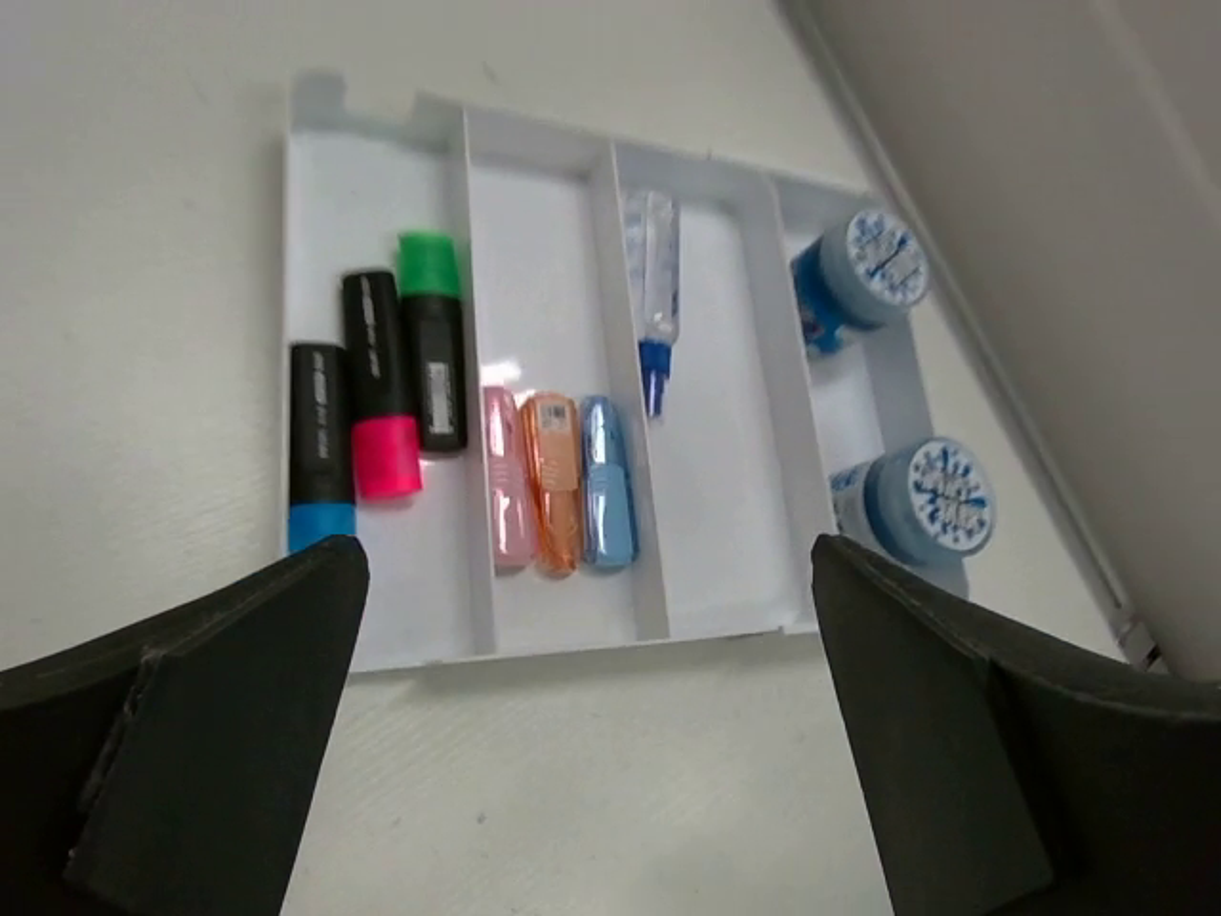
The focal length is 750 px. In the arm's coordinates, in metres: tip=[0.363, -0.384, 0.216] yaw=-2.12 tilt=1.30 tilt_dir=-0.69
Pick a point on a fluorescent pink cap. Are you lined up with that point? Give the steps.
Fluorescent pink cap: at (384, 439)
Spot straight below the gripper: (403, 661)
Error right in the image ≈ -0.021 m
Error up in the image ≈ 0.088 m
Image right, in the arm's axes = (cos(yaw), sin(yaw)) = (cos(-2.12), sin(-2.12)) = (-0.522, -0.853)
Image up, in the arm's axes = (-sin(yaw), cos(yaw)) = (0.853, -0.522)
Move = error right · image right + error up · image up = -0.021 · (-0.522, -0.853) + 0.088 · (0.853, -0.522) = (0.086, -0.028) m
Target = tip + move = (0.363, -0.384) + (0.086, -0.028) = (0.449, -0.412) m
Distance to move = √(0.086² + (-0.028)²) = 0.090 m
Lined up (within 0.02 m)? 0.090 ≥ 0.02, so no
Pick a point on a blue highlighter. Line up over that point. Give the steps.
Blue highlighter: at (603, 449)
Spot straight below the gripper: (403, 661)
Error right in the image ≈ 0.082 m
Error up in the image ≈ 0.103 m
Image right, in the arm's axes = (cos(yaw), sin(yaw)) = (cos(-2.12), sin(-2.12)) = (-0.522, -0.853)
Image up, in the arm's axes = (-sin(yaw), cos(yaw)) = (0.853, -0.522)
Move = error right · image right + error up · image up = 0.082 · (-0.522, -0.853) + 0.103 · (0.853, -0.522) = (0.045, -0.124) m
Target = tip + move = (0.363, -0.384) + (0.045, -0.124) = (0.408, -0.508) m
Distance to move = √(0.045² + (-0.124)²) = 0.132 m
Lined up before the move (within 0.02 m)? 0.132 ≥ 0.02, so no
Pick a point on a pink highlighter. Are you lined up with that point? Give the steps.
Pink highlighter: at (516, 548)
Spot straight below the gripper: (403, 661)
Error right in the image ≈ 0.041 m
Error up in the image ≈ 0.050 m
Image right, in the arm's axes = (cos(yaw), sin(yaw)) = (cos(-2.12), sin(-2.12)) = (-0.522, -0.853)
Image up, in the arm's axes = (-sin(yaw), cos(yaw)) = (0.853, -0.522)
Move = error right · image right + error up · image up = 0.041 · (-0.522, -0.853) + 0.050 · (0.853, -0.522) = (0.021, -0.061) m
Target = tip + move = (0.363, -0.384) + (0.021, -0.061) = (0.384, -0.445) m
Distance to move = √(0.021² + (-0.061)²) = 0.065 m
Lined up (within 0.02 m)? 0.065 ≥ 0.02, so no
